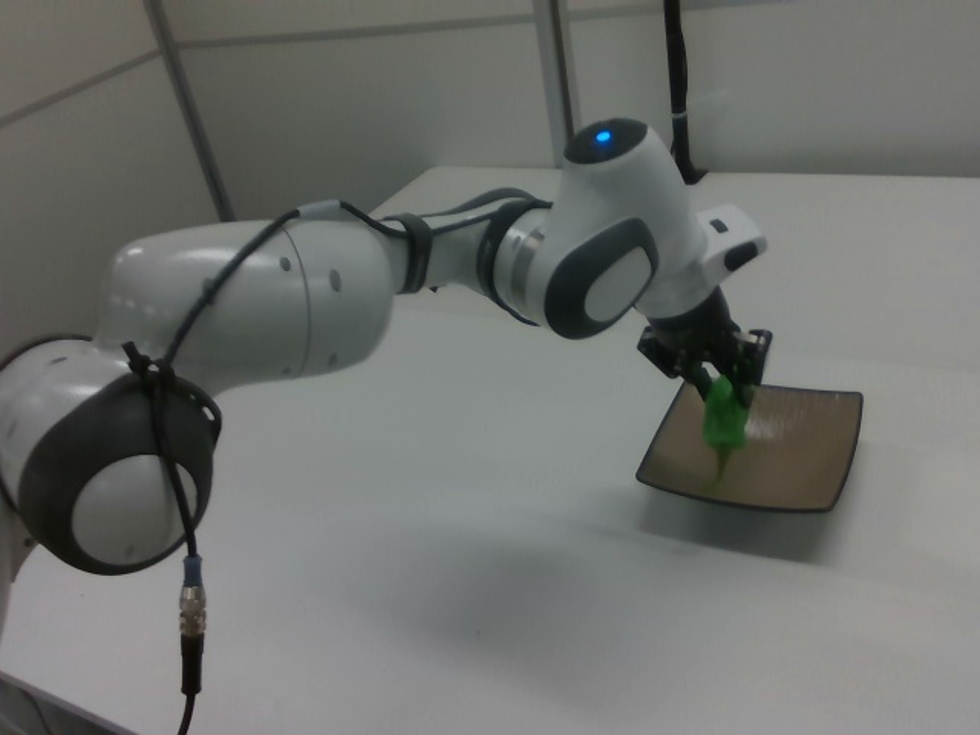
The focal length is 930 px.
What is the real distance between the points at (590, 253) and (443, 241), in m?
0.13
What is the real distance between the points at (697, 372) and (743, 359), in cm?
5.4
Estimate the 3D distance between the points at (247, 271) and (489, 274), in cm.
26.5
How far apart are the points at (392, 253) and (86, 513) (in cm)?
33.1
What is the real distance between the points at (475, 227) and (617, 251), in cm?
13.7
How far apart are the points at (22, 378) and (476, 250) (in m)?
0.38
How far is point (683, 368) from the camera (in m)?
0.94
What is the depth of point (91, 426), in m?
0.51
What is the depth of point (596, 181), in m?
0.73
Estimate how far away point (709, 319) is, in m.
0.86
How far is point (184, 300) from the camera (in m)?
0.56
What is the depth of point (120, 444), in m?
0.51
